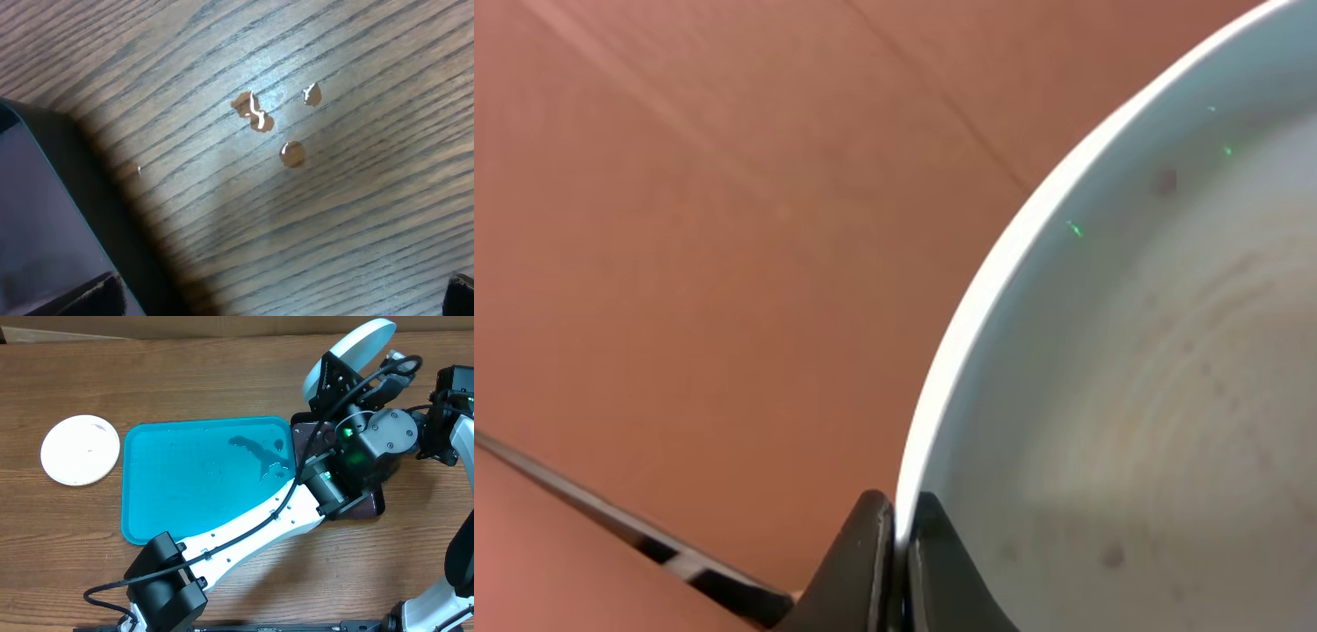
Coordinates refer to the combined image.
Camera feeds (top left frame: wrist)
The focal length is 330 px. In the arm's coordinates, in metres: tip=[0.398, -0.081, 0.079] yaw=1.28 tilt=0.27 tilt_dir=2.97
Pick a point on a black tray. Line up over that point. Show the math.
Black tray: at (18, 199)
Going straight down, the gripper lands at: (289, 209)
Error right in the image: about -0.148 m
Error up in the image: about 0.003 m
Image right, in the arm's axes = (cos(yaw), sin(yaw)) = (cos(1.28), sin(1.28)) = (0.287, 0.958)
Image up, in the arm's axes = (-sin(yaw), cos(yaw)) = (-0.958, 0.287)
Move = error right * image right + error up * image up = -0.148 * (0.287, 0.958) + 0.003 * (-0.958, 0.287) = (-0.045, -0.141) m
Target = tip + move = (0.398, -0.081) + (-0.045, -0.141) = (0.353, -0.222) m
Length of the move = sqrt((-0.045)^2 + (-0.141)^2) = 0.148 m
Lined up already (within 0.02 m)? 0.148 >= 0.02, so no
